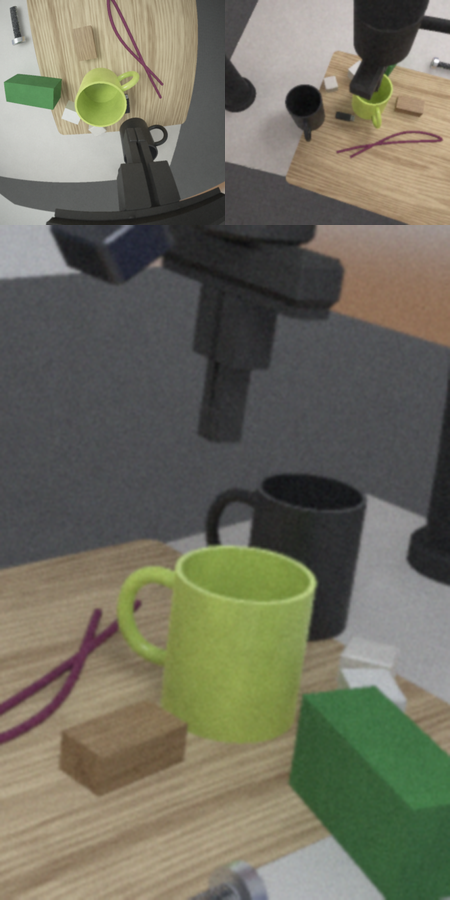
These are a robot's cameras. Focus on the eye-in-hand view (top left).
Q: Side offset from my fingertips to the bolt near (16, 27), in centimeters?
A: left by 19.8 cm
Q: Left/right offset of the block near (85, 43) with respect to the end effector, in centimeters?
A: left by 6.1 cm
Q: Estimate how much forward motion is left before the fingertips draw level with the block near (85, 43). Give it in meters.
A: 0.139 m
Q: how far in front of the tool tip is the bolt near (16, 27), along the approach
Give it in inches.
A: 5.8 in
